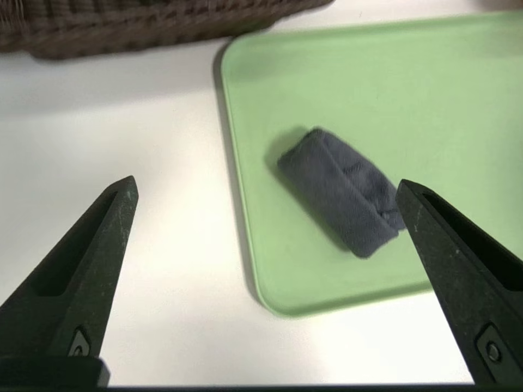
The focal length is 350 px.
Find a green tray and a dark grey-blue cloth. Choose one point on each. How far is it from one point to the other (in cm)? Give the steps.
Green tray: at (449, 94), depth: about 36.6 cm
Dark grey-blue cloth: at (347, 191), depth: about 28.8 cm
Gap across the image: about 16.8 cm
Depth gap = 36.6 - 28.8 = 7.8 cm
Straight-line distance = sqrt(gap across the image^2 + depth gap^2) = sqrt(16.8^2 + 7.8^2) = 18.5 cm
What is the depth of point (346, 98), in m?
0.354
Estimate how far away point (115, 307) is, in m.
0.313
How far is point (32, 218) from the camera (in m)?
0.314
